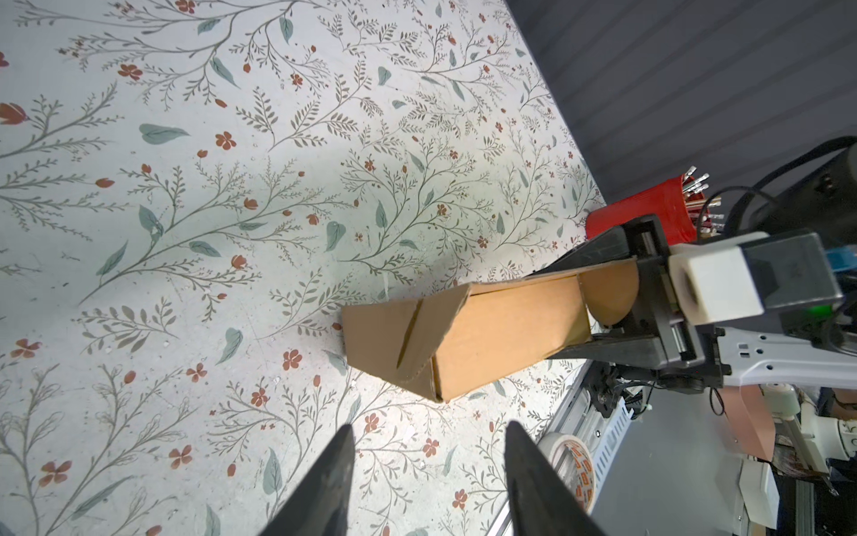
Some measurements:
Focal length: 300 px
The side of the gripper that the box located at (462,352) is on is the right.
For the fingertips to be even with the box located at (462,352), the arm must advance 0.068 m.
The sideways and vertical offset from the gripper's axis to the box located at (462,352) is 0.020 m to the right and 0.026 m down.
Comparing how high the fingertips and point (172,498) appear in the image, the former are higher.
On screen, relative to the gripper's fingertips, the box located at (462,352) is higher.
